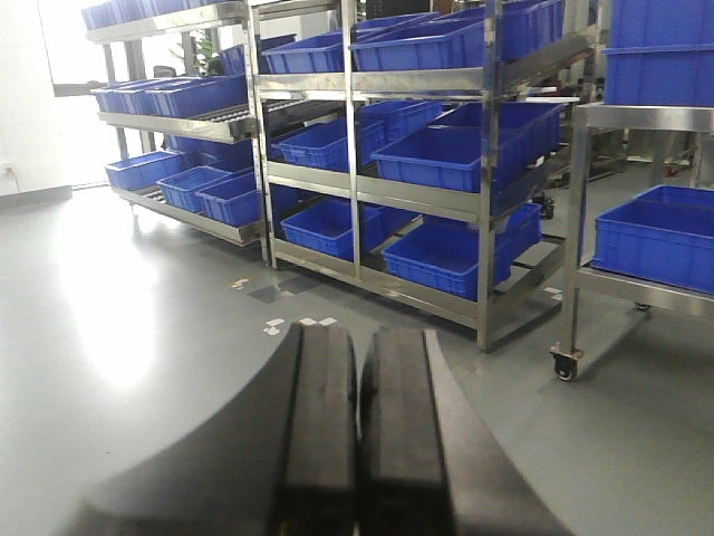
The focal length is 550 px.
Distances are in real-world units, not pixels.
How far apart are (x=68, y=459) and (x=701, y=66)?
1907mm

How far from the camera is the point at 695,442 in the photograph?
150.6 cm

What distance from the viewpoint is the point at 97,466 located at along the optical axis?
1.553 meters

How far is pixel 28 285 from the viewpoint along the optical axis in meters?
2.877

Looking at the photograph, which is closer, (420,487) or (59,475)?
(420,487)

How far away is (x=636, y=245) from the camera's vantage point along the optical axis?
1546 millimetres

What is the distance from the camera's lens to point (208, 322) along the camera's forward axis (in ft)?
7.848

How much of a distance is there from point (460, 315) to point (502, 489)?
6.661 ft

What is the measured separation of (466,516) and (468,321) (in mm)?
2018

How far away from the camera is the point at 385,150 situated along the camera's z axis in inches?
83.37

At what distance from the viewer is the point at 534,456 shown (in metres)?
1.500

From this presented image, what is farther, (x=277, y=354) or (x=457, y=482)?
(x=277, y=354)

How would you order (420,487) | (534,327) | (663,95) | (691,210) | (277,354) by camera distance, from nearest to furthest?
(420,487) < (277,354) < (663,95) < (691,210) < (534,327)

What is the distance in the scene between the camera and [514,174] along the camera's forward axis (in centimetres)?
188.7

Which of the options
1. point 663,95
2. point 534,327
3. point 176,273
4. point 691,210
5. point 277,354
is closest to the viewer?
point 277,354

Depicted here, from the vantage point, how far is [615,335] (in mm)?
2037

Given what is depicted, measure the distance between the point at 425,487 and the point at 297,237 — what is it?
2.631m

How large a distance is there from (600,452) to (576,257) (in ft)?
1.804

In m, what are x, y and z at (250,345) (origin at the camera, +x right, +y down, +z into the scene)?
(-0.370, 0.406, 2.181)

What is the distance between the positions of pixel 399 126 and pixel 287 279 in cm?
95.3

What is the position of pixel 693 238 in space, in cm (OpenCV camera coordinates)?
(89.5, -1.2, 142.6)

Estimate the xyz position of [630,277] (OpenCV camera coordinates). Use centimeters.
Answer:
(81.5, 9.8, 158.2)

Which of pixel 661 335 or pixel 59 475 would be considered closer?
pixel 59 475
